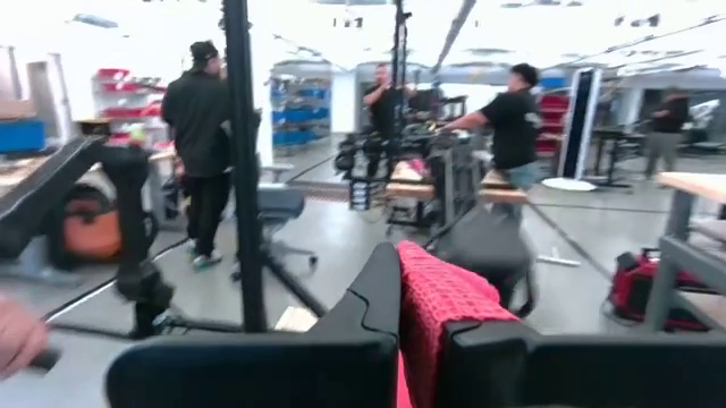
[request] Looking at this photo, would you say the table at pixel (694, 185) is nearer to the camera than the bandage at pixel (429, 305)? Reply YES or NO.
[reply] NO
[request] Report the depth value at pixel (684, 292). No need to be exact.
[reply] 173cm
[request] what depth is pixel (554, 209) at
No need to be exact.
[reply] 480cm
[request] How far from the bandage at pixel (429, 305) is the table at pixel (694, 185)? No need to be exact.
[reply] 198cm
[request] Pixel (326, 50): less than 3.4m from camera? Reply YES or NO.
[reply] NO
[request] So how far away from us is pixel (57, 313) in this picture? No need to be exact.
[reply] 230cm
